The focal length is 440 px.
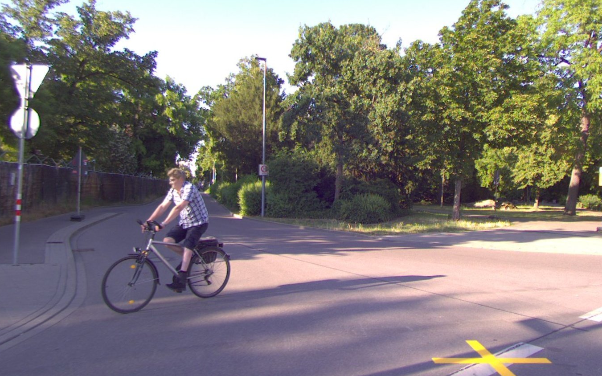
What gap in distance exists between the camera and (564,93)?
2387cm

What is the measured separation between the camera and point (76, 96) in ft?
89.1

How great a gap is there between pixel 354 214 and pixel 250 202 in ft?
23.2

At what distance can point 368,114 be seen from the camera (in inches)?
858

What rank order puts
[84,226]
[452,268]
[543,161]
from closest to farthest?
[452,268], [84,226], [543,161]

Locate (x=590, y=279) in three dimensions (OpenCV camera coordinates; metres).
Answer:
(5.24, 1.60, 7.71)

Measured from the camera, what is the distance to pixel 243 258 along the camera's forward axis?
988cm

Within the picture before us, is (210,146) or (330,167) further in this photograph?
(210,146)

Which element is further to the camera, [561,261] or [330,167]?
[330,167]

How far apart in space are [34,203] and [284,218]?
11092mm

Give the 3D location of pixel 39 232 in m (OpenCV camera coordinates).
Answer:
(-7.87, 1.31, 13.75)

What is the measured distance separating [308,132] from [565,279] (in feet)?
57.8

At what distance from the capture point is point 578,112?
2740 cm

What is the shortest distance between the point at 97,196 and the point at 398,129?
21356mm

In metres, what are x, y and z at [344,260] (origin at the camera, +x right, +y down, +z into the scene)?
(0.95, 1.54, 9.65)

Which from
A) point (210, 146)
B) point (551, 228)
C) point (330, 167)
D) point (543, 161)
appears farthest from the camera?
point (543, 161)

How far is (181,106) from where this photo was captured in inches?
2377

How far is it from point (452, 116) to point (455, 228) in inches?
234

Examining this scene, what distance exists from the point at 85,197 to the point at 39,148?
12.3ft

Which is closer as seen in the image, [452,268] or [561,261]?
[452,268]

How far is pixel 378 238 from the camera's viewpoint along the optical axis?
51.6 feet

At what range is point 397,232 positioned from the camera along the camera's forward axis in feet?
57.0

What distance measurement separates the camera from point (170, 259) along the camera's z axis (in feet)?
19.9
